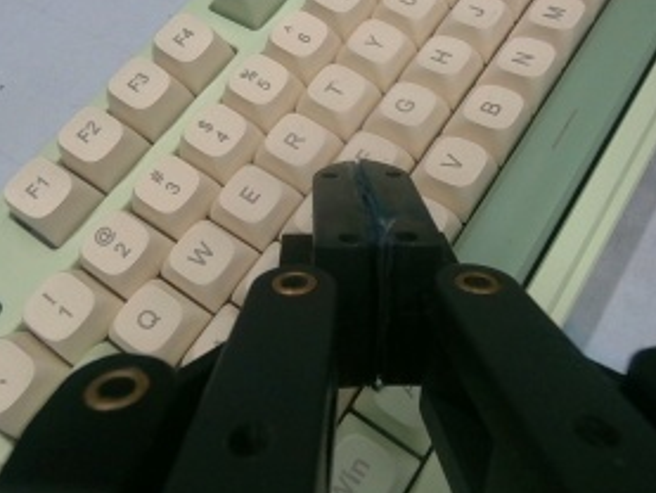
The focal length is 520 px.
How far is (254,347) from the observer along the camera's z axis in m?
0.07

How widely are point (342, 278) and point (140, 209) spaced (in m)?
0.07

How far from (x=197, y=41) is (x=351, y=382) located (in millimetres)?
107

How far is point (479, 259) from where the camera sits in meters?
0.12

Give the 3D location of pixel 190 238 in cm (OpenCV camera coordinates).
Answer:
(-3.3, -0.2, 12.4)

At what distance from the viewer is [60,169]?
0.13m

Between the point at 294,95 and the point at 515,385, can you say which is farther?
the point at 294,95

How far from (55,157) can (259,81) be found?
60 millimetres

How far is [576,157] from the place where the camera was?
0.398ft

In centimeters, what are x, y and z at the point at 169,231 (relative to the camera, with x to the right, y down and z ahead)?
(-3.9, -0.4, 12.7)

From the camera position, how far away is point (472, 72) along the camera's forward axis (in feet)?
0.45

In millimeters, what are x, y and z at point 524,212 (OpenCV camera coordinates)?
(45, -8, 118)

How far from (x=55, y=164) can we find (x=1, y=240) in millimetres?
24

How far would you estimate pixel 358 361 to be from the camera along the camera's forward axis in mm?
88

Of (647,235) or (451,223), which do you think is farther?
(647,235)

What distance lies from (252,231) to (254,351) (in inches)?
2.48

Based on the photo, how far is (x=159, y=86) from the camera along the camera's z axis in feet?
0.46

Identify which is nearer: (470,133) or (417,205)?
(417,205)

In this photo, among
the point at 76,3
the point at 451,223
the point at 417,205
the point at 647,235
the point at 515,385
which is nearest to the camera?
the point at 515,385

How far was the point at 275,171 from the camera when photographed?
0.13 m

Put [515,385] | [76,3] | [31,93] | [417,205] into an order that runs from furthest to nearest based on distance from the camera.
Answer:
[76,3], [31,93], [417,205], [515,385]

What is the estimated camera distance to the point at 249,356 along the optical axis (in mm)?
64

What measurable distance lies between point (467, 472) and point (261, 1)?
13.7cm
